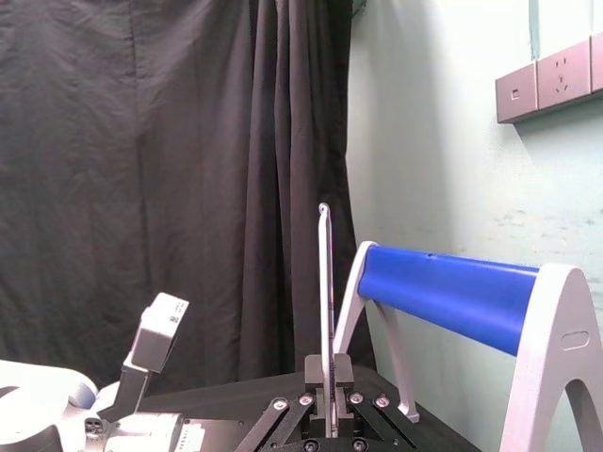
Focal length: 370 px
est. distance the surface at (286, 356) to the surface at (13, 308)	91.1 cm
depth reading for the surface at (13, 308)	119.4 cm
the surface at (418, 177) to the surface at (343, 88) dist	34.4 cm
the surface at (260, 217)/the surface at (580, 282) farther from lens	the surface at (260, 217)
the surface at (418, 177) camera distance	102.0 cm
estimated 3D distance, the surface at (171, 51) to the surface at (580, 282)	126.5 cm
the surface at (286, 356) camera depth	105.8 cm
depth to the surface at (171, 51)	117.4 cm
